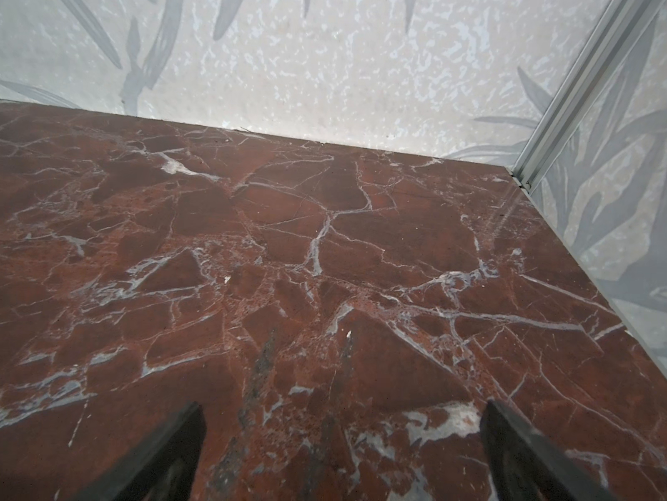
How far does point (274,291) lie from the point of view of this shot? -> Approximately 0.22 meters.
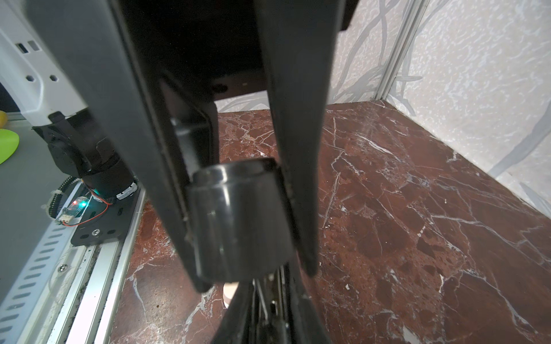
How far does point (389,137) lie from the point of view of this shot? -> Approximately 0.51 meters.
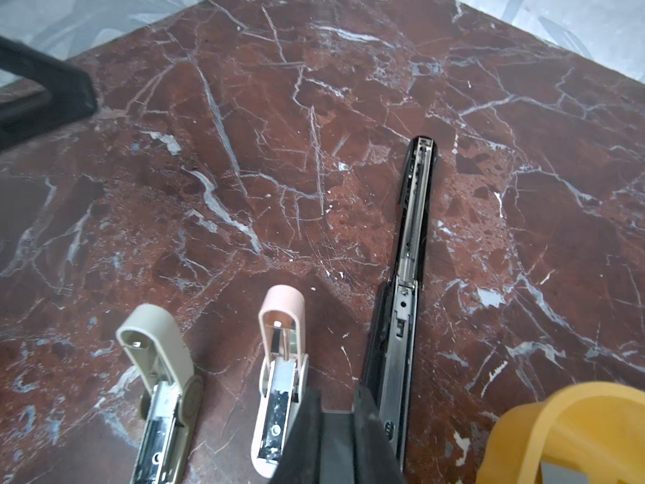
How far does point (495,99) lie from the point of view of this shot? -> Approximately 0.32 meters.
